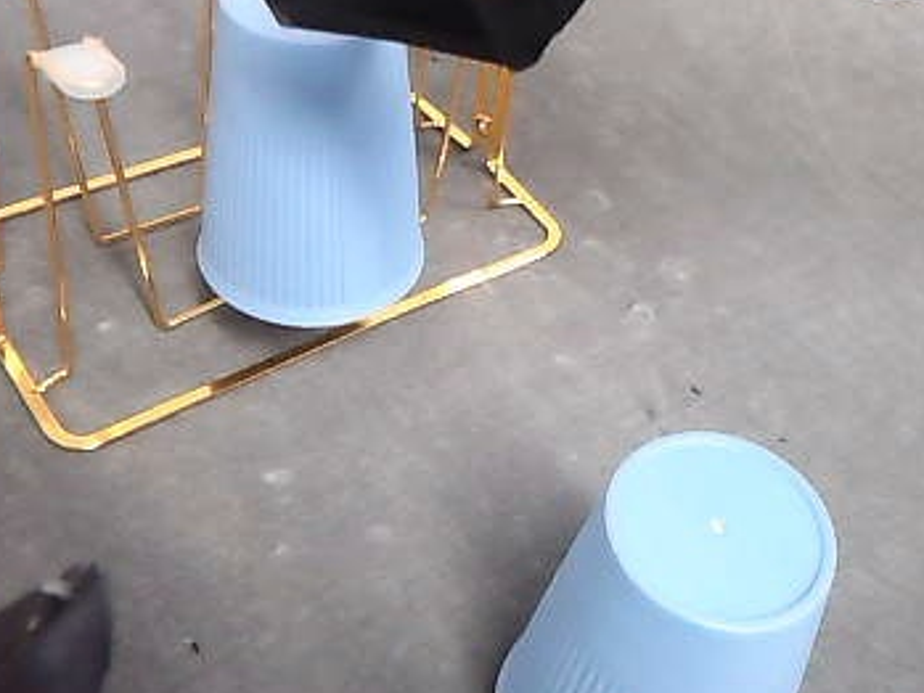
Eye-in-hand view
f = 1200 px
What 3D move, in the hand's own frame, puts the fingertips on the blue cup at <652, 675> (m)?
You'd move 0.027m right, 0.111m down and 0.131m forward.
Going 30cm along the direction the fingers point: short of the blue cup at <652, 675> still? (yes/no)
No.
